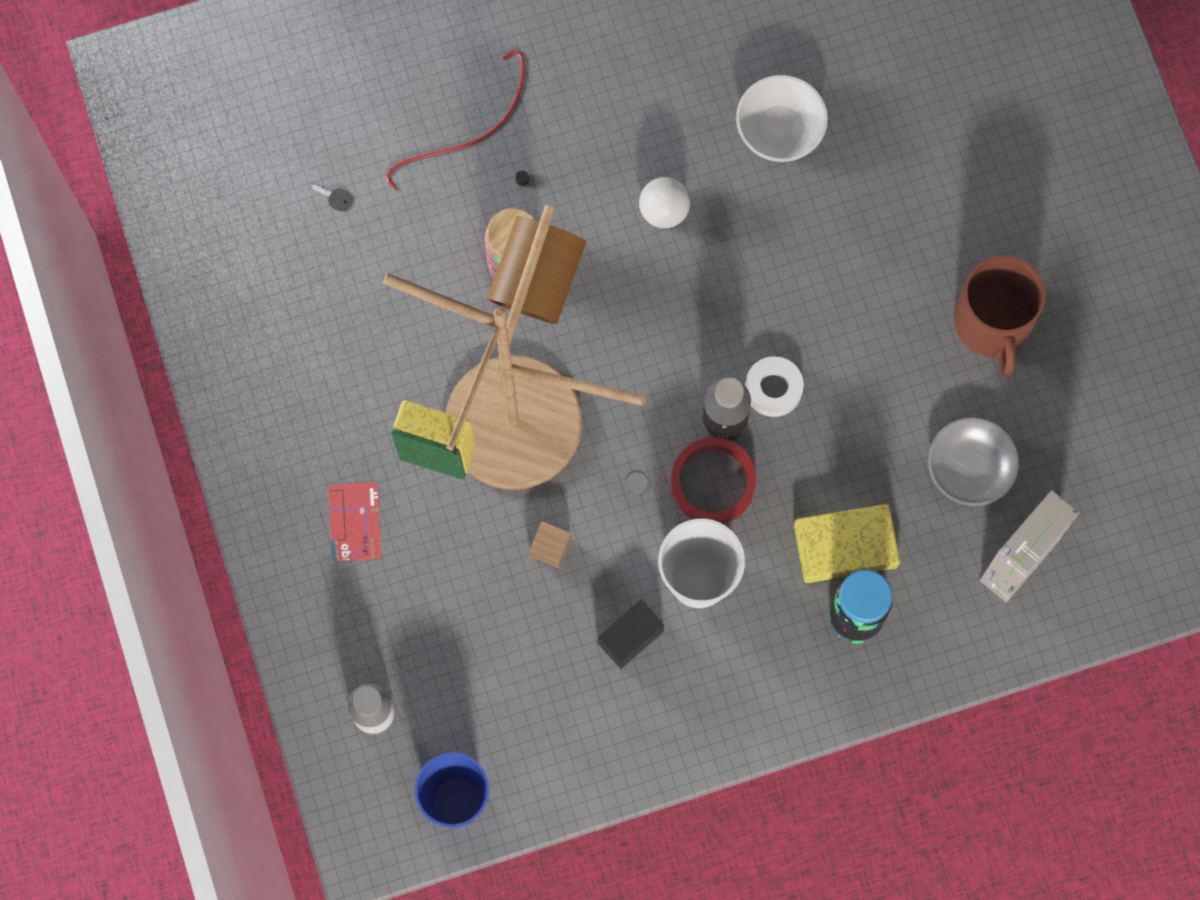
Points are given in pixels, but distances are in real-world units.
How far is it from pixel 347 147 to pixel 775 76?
0.493m

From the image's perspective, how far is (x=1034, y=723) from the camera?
3753 mm

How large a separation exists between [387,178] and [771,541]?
0.601 metres

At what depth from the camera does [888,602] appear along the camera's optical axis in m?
2.992

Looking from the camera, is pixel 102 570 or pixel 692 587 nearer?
pixel 102 570

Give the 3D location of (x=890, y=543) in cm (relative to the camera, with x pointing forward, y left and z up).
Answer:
(310.5, -31.6, -10.2)

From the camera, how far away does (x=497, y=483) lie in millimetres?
3141

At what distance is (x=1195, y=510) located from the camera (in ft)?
10.317

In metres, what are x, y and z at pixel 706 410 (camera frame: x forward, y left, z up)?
(3.092, -0.115, 0.043)

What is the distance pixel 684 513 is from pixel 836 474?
17.4 centimetres

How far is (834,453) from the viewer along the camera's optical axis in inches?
124.47

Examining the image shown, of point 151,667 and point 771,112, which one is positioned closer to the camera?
point 151,667

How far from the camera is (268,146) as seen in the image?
3.250 metres

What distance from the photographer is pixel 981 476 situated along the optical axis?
3.151 m

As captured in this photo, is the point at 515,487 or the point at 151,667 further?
the point at 515,487

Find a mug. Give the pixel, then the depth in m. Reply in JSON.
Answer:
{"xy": [546, 272], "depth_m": 2.895}

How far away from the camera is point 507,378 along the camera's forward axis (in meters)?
2.965

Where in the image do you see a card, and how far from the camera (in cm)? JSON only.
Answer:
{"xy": [354, 521], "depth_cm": 314.4}

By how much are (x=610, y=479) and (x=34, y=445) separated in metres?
1.039
